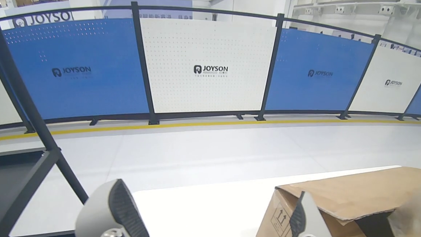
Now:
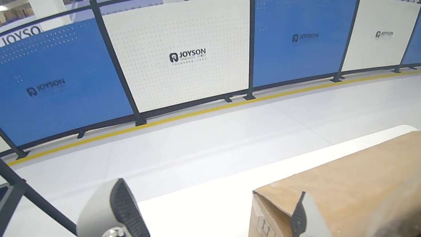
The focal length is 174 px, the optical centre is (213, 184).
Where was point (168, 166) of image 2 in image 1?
[174, 167]
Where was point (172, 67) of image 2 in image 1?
[194, 78]
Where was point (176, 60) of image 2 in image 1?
[199, 72]
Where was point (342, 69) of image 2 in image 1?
[349, 108]
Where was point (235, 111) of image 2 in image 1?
[245, 129]
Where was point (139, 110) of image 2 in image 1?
[155, 111]
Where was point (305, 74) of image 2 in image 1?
[314, 107]
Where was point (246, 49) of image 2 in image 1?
[265, 75]
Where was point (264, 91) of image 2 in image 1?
[275, 115]
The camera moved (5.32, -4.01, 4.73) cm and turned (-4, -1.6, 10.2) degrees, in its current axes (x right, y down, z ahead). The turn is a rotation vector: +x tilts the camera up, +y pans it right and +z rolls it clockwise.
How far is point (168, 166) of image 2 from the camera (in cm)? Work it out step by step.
In image 1: (174, 167)
Lens distortion: small
Corrected for the turn = (174, 167) rotated by (4, 1.6, -10.2) degrees = (175, 162)
Shift in x = 175 - 168 = 7 px, too small to triangulate
Estimated depth ~ 151.4 cm
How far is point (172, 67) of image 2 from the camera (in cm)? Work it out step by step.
In image 1: (194, 78)
Lens distortion: small
Corrected for the turn = (194, 78) rotated by (4, 1.6, -10.2) degrees = (178, 66)
Shift in x = 178 - 172 = 6 px, too small to triangulate
Estimated depth ~ 185.4 cm
